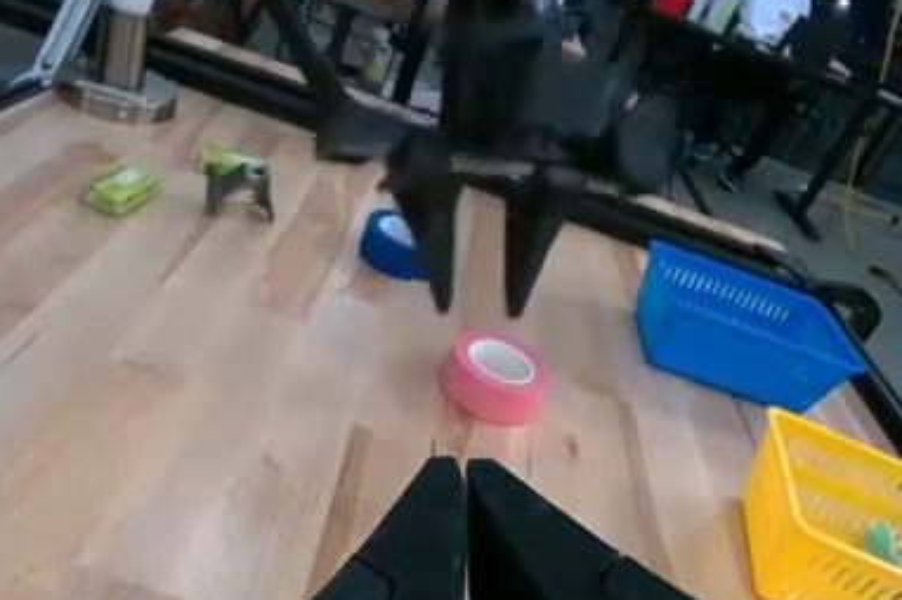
If your eyes travel down the frame, which of the blue tape or the pink tape roll is the final one they meet?
=> the pink tape roll
Treating the picture as a map oriented with north at the top, which is further south: the blue tape or the pink tape roll?
=> the pink tape roll
